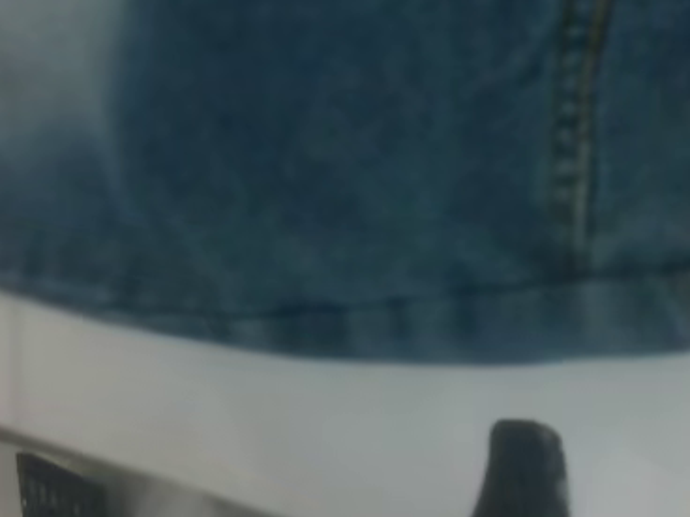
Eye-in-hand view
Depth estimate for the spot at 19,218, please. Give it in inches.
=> 16.5 in
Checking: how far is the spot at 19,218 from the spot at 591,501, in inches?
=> 9.2 in
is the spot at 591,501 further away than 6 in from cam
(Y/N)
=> Y
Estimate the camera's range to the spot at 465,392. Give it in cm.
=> 30.6 cm
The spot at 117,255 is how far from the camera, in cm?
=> 37.8 cm
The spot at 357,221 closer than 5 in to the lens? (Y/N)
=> N
